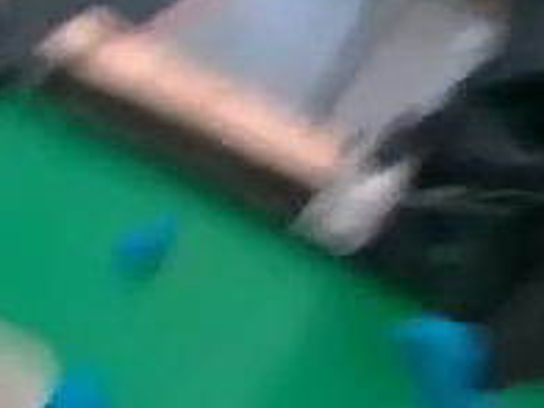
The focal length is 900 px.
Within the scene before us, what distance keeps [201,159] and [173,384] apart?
23.7 centimetres

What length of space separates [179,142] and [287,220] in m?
0.118

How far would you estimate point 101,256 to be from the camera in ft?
2.053

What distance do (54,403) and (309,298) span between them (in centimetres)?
23.6

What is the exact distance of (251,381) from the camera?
0.577m

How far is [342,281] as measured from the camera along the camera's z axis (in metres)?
0.694

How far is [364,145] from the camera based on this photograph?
33.00 inches

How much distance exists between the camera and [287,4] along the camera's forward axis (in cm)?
340.7

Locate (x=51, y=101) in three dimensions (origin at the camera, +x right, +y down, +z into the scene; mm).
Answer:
(-185, -85, 745)

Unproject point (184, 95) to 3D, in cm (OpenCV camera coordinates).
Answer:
(-8.3, -9.7, 83.8)

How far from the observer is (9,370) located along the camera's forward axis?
0.413 m

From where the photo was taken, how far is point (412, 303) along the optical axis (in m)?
0.704

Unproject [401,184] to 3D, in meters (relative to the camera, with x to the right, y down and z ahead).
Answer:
(0.104, -0.014, 0.792)

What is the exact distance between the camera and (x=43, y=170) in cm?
68.4

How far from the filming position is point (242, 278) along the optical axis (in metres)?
0.658

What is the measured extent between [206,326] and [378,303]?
145 mm
